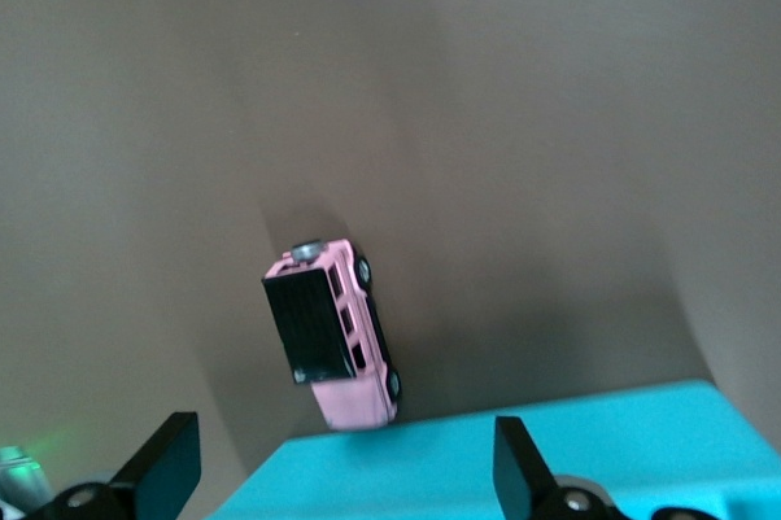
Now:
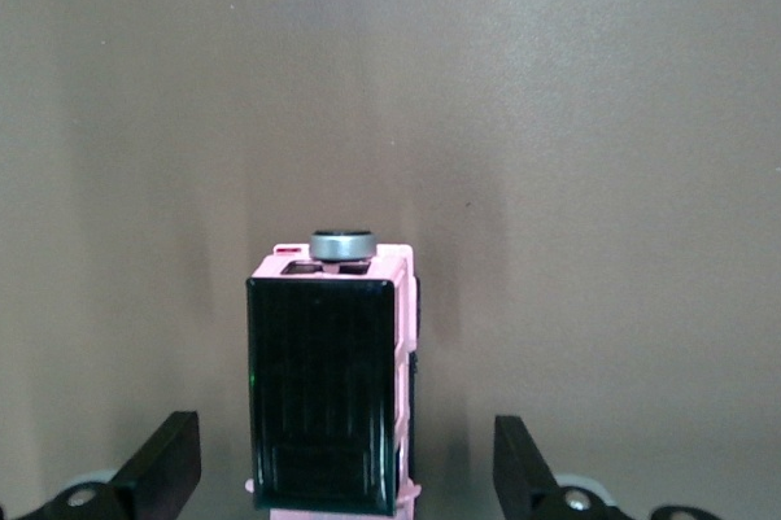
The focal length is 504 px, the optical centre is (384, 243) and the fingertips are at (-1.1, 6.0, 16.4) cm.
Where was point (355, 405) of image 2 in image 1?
[322, 328]
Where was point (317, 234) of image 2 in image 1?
[293, 247]
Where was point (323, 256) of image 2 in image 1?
[298, 258]
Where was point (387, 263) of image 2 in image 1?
[326, 256]
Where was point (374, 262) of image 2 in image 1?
[320, 256]
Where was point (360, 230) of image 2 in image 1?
[315, 239]
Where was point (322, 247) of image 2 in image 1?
[296, 254]
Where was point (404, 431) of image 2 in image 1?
[361, 336]
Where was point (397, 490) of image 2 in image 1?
[361, 367]
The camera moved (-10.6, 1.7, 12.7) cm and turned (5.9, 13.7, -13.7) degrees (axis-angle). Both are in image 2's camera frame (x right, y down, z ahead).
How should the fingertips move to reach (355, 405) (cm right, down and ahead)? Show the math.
Same point in image 1: (322, 328)
Lens distortion: small
With the camera's turn undone = (322, 328) rotated by (-5.9, -13.7, 13.7) degrees = (164, 356)
Parallax in x = 164 − 355 = -191 px
Pixels from centre = 164 − 384 = -220 px
Depth = (focal length × move right − pixels from centre × move ahead) ÷ parallax = (504 × (-10.6) − (-220) × 12.7) ÷ (-191) = (-5342.4 − (-2794)) ÷ (-191) = -2548.4 ÷ (-191) = 13.3 cm
Right of the camera = (x − centre x) × depth ÷ focal length = (355 − 384) × 13.3 ÷ 504 = -0.8 cm
Down from the camera = (y − centre y) × depth ÷ focal length = (405 − 243) × 13.3 ÷ 504 = 4.3 cm
Offset = (right, down, depth) − fingertips = (-0.8, 4.3, 13.3) − (-1.1, 6.0, 16.4) = (0.3, -1.7, -3.1) cm
Would closing now pinch that exact spot? no
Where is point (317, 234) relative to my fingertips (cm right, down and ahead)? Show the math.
Same point in image 1: (293, 247)
Lens distortion: small
With the camera's turn undone = (293, 247) rotated by (-5.9, -13.7, 13.7) degrees = (156, 262)
Parallax in x = 156 − 317 = -161 px
Pixels from centre = 156 − 384 = -228 px
Depth = (focal length × move right − pixels from centre × move ahead) ÷ parallax = (504 × (-10.6) − (-228) × 12.7) ÷ (-161) = (-5342.4 − (-2895.6)) ÷ (-161) = -2446.8 ÷ (-161) = 15.2 cm
Right of the camera = (x − centre x) × depth ÷ focal length = (317 − 384) × 15.2 ÷ 504 = -2.0 cm
Down from the camera = (y − centre y) × depth ÷ focal length = (234 − 243) × 15.2 ÷ 504 = -0.3 cm
Offset = (right, down, depth) − fingertips = (-2.0, -0.3, 15.2) − (-1.1, 6.0, 16.4) = (-0.9, -6.3, -1.2) cm
Would closing now pinch that exact spot? no
